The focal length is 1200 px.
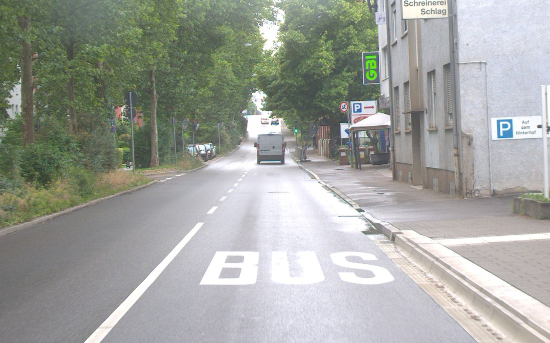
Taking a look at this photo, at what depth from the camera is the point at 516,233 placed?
1707 cm

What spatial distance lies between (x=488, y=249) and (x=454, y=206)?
1037 centimetres

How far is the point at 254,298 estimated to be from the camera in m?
11.9

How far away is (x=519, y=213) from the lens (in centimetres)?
2166

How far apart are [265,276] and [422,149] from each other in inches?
958

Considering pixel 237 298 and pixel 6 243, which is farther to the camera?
pixel 6 243

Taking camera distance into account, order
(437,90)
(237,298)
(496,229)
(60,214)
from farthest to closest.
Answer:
1. (437,90)
2. (60,214)
3. (496,229)
4. (237,298)

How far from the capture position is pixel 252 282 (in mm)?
13346

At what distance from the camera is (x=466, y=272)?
12.6 meters

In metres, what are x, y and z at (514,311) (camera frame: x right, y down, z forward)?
(1.95, 1.14, 9.81)

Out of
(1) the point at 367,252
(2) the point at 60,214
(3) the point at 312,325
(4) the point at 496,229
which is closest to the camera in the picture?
(3) the point at 312,325

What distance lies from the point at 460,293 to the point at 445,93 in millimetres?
20911

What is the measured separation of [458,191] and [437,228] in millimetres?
11599

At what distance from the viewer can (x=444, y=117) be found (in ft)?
108

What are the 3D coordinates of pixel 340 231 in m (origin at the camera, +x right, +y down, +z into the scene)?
(1.12, 1.02, 20.57)

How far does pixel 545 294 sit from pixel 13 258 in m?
8.33

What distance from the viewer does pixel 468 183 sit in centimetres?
2809

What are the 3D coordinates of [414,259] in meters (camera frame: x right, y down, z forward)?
(1.83, 1.15, 15.79)

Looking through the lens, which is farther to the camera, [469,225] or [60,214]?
[60,214]

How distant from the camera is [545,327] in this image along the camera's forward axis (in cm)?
884

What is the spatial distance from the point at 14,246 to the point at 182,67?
52.4m

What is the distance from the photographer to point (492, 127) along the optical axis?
27617 millimetres

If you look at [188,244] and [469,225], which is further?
[469,225]
